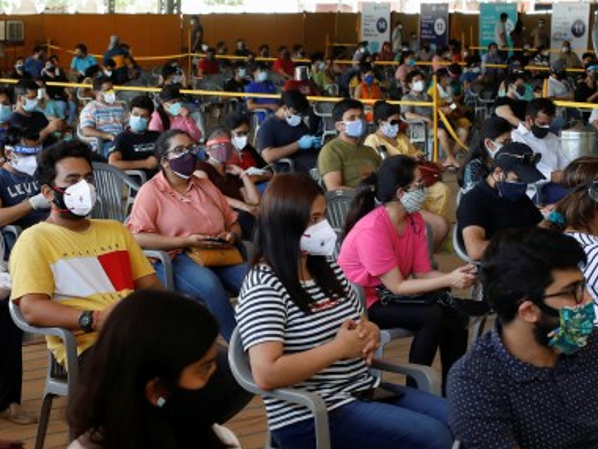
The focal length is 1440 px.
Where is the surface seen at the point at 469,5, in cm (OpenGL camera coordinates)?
(725, 933, -6245)

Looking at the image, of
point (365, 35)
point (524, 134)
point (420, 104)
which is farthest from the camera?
point (365, 35)

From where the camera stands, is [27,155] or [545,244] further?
[27,155]

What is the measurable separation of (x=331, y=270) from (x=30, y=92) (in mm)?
7705

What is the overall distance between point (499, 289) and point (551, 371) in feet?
0.67

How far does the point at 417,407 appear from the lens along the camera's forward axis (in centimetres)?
409

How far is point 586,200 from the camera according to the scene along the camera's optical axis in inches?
198

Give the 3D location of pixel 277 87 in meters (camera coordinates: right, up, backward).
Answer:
(-0.25, 1.58, -16.76)

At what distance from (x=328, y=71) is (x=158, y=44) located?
19.0 feet

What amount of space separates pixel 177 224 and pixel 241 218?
4.74 feet

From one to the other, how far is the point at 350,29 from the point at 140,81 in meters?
19.3

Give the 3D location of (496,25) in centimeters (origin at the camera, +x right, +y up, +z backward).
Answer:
(415, 418, -3089)

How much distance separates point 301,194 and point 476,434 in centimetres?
129

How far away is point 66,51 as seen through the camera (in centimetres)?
2643

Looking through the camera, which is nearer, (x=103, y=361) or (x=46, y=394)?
(x=103, y=361)

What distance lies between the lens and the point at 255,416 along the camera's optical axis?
591 cm

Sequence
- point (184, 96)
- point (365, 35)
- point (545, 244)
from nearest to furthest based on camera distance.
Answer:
point (545, 244) → point (184, 96) → point (365, 35)

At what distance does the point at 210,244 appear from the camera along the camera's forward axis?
6.37 metres

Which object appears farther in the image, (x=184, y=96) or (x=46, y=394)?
(x=184, y=96)

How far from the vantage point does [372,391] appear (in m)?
4.09

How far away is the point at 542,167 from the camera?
9700mm

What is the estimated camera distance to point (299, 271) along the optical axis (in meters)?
4.08

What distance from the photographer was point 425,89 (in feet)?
54.0
